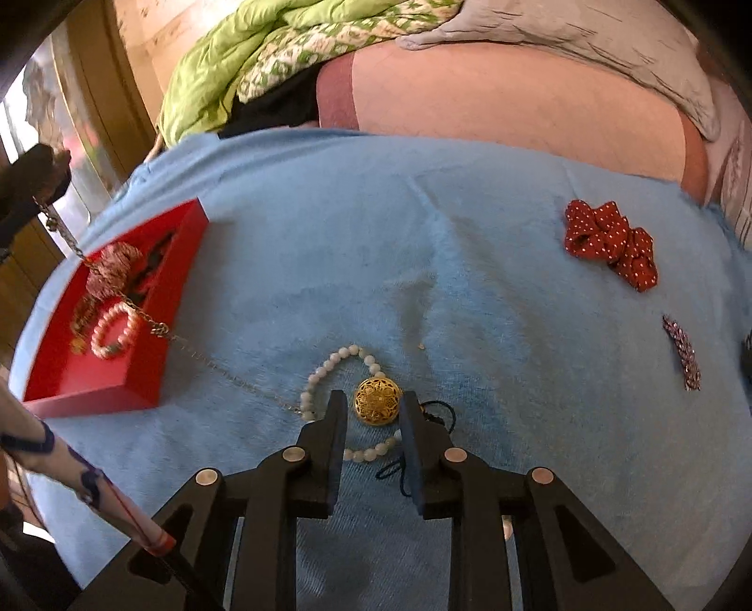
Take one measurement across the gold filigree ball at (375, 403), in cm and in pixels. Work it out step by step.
True size ≈ 2.4 cm
Edge pixels: (372, 425), (381, 377)
Size in pixels = √((381 − 372)² + (425 − 377)²) = 49 px
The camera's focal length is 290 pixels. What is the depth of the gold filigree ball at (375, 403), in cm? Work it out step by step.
Distance = focal length × true size / size in pixels = 290 × 2.4 / 49 = 14.2 cm
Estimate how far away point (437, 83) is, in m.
0.334
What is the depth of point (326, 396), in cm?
14.7
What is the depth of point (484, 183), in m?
0.261
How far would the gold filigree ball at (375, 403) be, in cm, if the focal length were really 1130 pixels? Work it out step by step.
Distance = focal length × true size / size in pixels = 1130 × 2.4 / 49 = 55.3 cm
